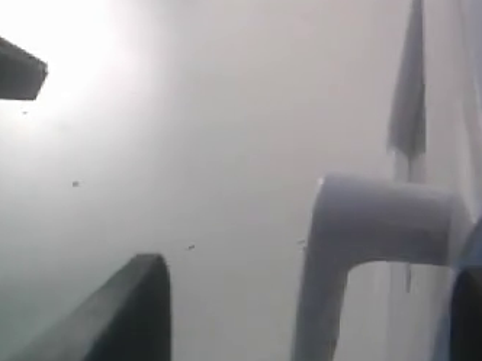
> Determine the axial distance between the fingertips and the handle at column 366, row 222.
38 mm
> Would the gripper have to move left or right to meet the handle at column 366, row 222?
right
